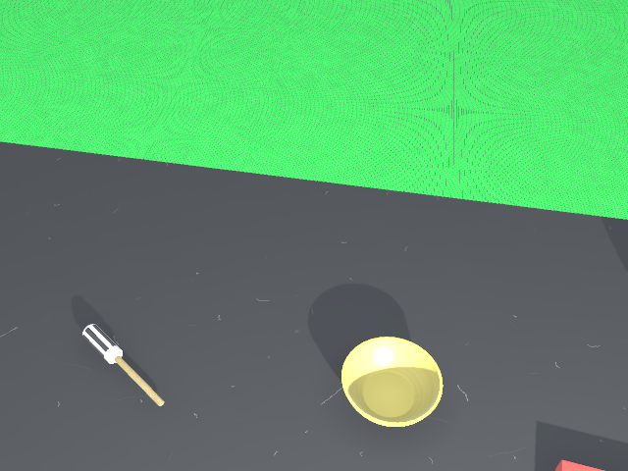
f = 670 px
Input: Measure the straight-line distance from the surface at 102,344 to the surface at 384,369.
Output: 0.305 meters
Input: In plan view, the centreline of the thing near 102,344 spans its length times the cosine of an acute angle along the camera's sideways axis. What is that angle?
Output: 44 degrees
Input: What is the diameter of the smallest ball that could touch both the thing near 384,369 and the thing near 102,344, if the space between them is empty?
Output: 0.183 meters
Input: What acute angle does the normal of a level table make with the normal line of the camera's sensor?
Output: 43 degrees
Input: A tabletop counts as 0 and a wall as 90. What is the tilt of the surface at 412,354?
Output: 64 degrees
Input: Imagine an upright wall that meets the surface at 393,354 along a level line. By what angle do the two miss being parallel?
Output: 35 degrees
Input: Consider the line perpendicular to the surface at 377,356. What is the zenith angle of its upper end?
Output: 53 degrees
